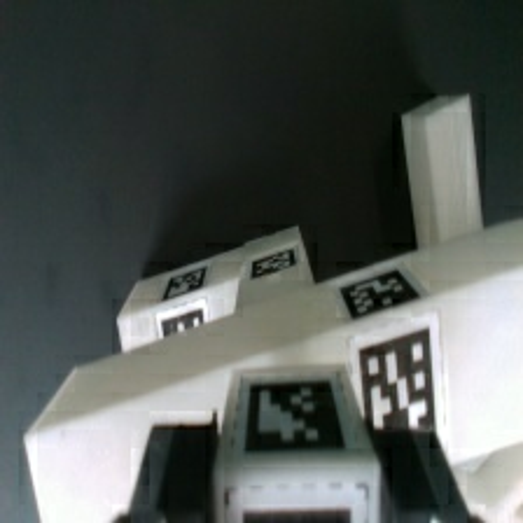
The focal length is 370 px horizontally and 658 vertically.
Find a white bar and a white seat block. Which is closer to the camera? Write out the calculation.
White bar: at (437, 164), depth ≈ 15.9 cm
White seat block: at (164, 386), depth ≈ 10.1 cm
Compare the depths: 10.1 < 15.9
Answer: white seat block
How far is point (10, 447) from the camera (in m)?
0.210
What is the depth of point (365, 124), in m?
0.189
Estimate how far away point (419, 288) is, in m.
0.106
